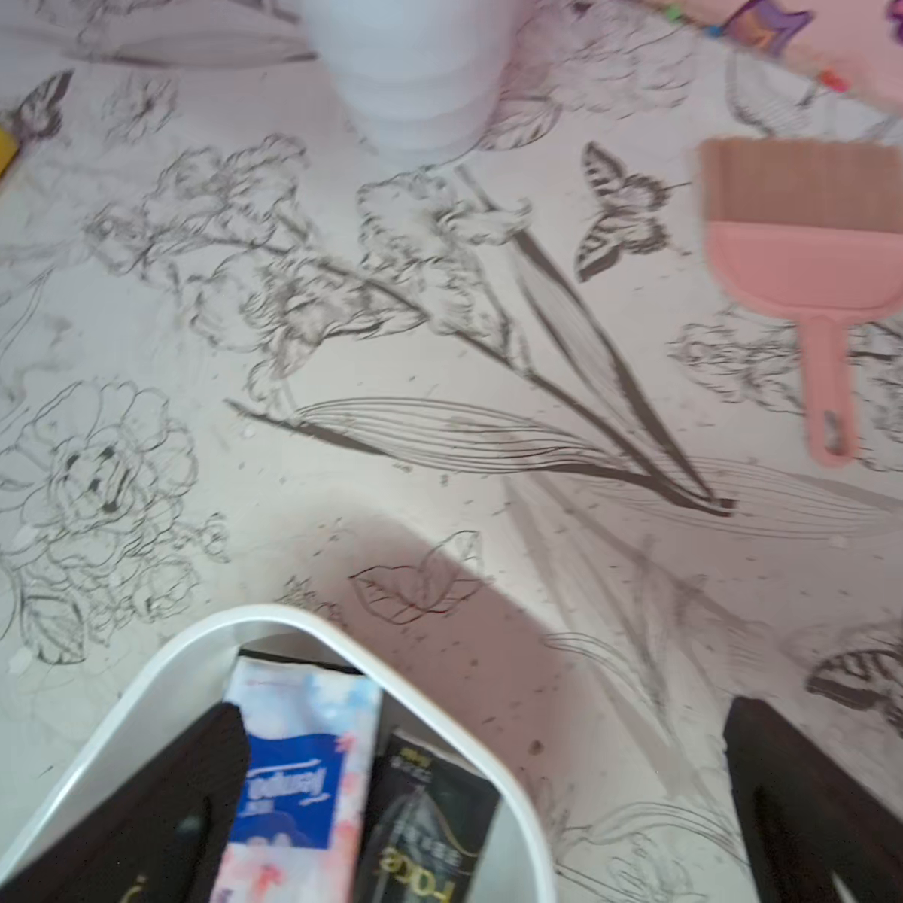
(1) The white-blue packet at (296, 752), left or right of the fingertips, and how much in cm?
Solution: left: 6.7
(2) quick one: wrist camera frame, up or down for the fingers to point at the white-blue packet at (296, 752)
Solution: down
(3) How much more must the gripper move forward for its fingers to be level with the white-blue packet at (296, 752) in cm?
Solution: 5.0
